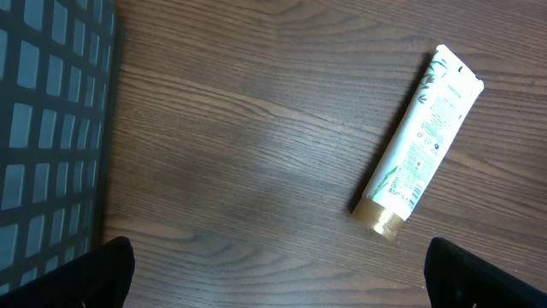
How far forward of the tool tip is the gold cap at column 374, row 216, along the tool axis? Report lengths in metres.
0.150 m.
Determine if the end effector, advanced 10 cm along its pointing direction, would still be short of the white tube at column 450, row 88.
Yes.
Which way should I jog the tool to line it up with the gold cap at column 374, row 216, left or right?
The gold cap at column 374, row 216? right.
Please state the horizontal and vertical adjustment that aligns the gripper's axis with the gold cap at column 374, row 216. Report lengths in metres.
The gripper should go 0.100 m right and 0.104 m down.
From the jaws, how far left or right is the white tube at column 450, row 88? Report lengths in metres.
Probably 0.183 m right.
